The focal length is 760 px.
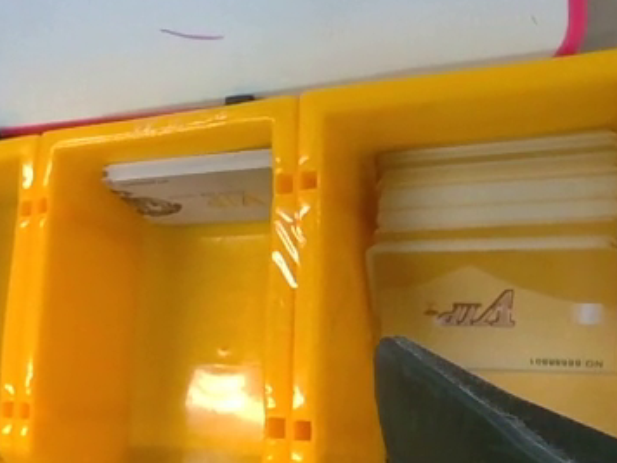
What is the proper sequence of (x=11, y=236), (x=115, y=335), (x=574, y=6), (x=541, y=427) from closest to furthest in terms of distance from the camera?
(x=541, y=427), (x=574, y=6), (x=115, y=335), (x=11, y=236)

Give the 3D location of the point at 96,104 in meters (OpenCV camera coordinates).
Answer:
(-0.106, -0.064, 0.367)

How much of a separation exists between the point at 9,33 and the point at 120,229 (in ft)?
0.371

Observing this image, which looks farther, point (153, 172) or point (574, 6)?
point (153, 172)

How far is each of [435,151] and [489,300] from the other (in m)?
0.062

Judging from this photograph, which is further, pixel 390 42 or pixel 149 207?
pixel 149 207

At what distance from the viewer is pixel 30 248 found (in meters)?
0.316

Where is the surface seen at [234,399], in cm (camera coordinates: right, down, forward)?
(-3.5, 7.9, 35.2)

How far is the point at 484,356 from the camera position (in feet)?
1.039

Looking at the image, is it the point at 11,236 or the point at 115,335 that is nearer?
the point at 115,335

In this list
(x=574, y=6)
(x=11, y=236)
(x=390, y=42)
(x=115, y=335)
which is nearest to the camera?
(x=574, y=6)

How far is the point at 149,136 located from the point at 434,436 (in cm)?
22.1

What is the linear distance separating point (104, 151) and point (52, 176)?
2.6 cm

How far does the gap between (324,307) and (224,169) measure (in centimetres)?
8.0

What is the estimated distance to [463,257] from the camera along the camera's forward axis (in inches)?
12.04

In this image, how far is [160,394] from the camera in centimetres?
36.3

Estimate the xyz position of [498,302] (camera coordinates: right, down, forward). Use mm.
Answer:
(71, 28, 308)

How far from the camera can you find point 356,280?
304 mm

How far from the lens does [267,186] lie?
331 millimetres

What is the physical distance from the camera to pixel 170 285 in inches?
14.76

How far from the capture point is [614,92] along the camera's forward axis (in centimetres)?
27.2

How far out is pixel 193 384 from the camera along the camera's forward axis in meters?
0.360
